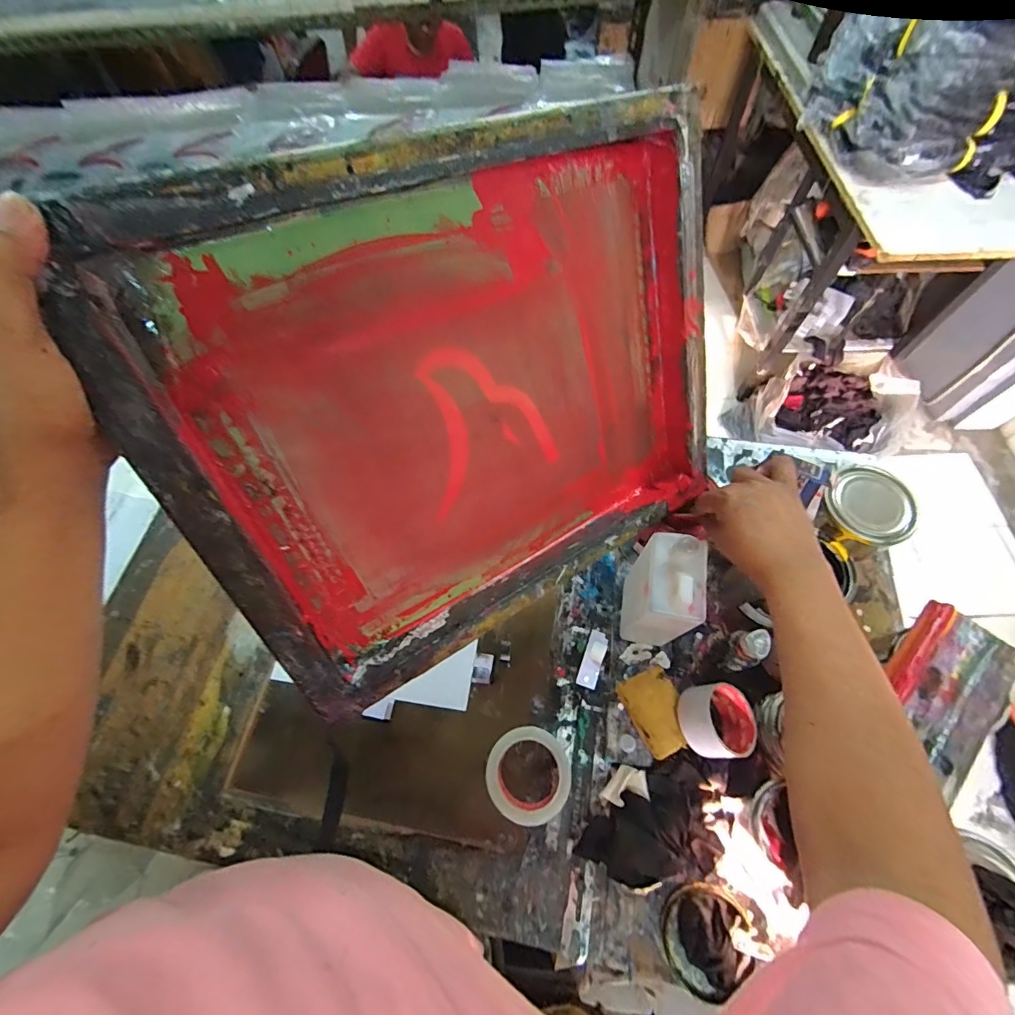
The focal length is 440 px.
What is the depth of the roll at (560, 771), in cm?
56.9
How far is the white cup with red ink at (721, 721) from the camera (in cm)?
55.1
